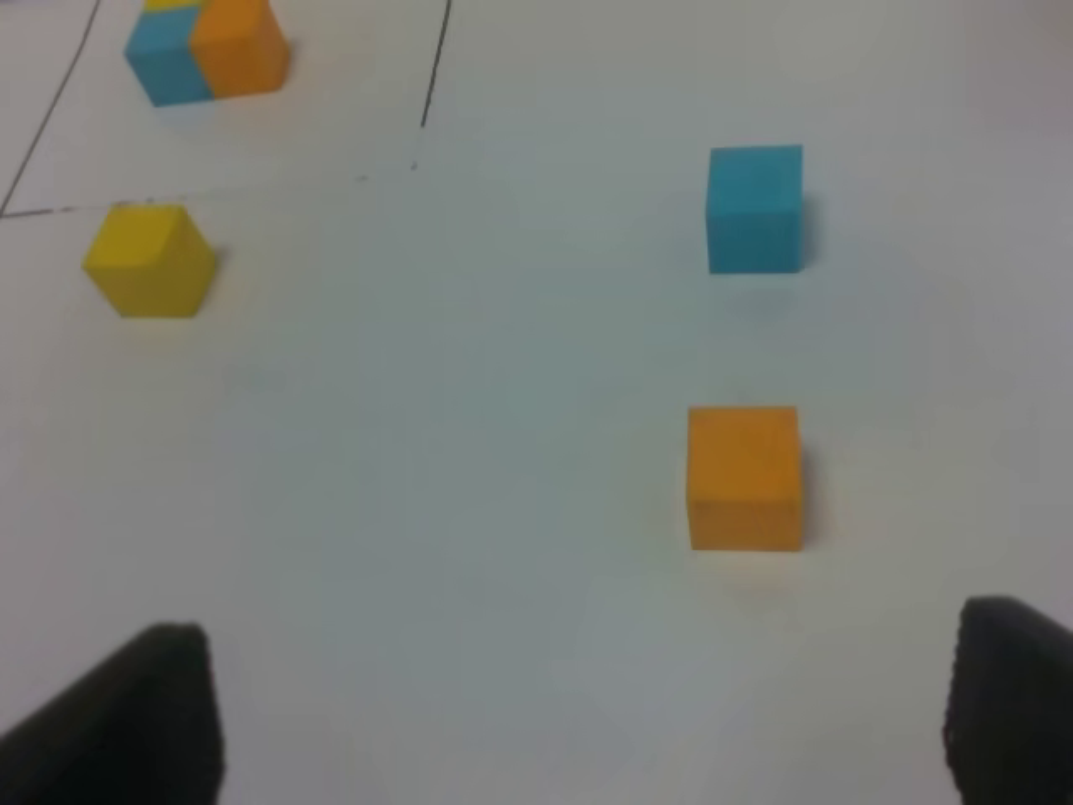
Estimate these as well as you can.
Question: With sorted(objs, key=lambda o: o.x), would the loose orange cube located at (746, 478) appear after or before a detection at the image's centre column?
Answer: after

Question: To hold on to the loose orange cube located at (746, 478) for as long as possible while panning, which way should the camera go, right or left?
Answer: right

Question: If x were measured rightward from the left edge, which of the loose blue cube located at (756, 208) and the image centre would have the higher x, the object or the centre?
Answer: the object

